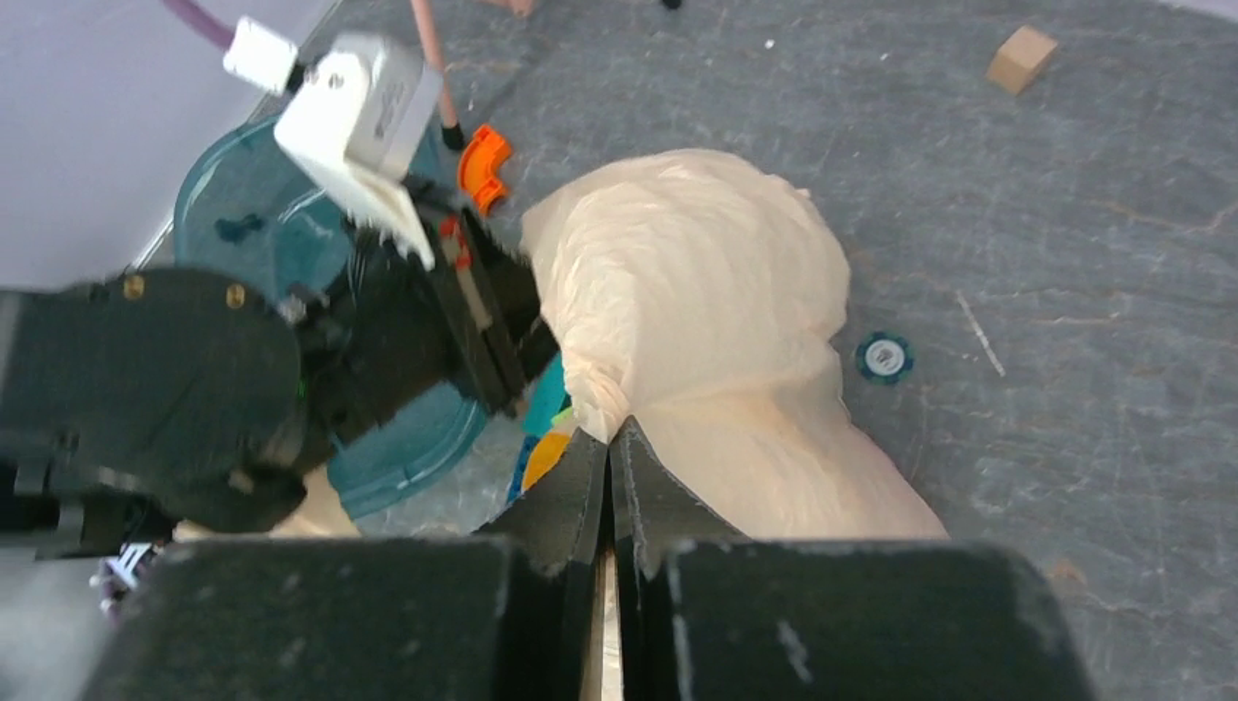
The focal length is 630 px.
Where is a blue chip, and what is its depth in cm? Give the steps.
Pixel: (883, 354)
Opposite edges: (865, 377), (903, 339)
Size in pixels = sqrt((903 - 865)^2 + (377 - 339)^2) = 54 px
Physical size ≈ 4.1 cm
Distance = focal length * physical size / size in pixels = 630 * 4.1 / 54 = 47.8 cm
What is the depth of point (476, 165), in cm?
57.7
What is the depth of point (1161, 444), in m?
0.415
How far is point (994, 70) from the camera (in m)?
0.498
